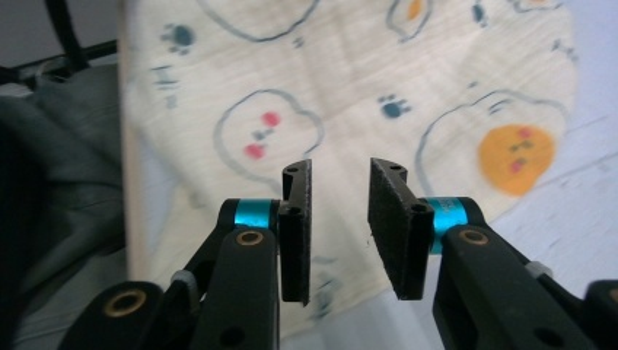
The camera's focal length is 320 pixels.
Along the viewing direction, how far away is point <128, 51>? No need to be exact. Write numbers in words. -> twenty-four centimetres
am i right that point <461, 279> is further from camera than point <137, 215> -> no
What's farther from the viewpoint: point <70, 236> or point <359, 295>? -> point <70, 236>
